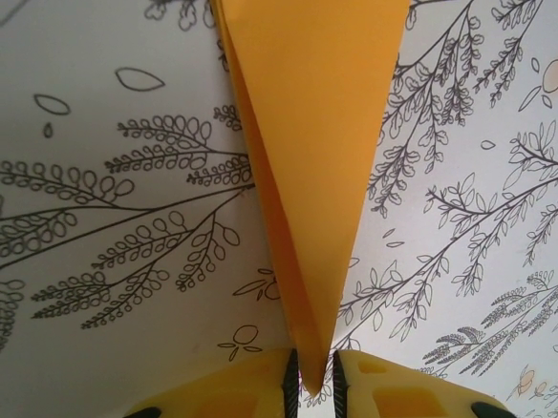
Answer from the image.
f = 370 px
Aligning the fingers with the orange paper sheet at pixel (x=308, y=124), as seen in the wrist camera, takes a vertical move of 59mm up.
Moving straight along its axis, the tool tip reaches the level of the orange paper sheet at pixel (x=308, y=124) after 5mm.
To be in line with the orange paper sheet at pixel (x=308, y=124), the fingertips should slide 2mm to the left.
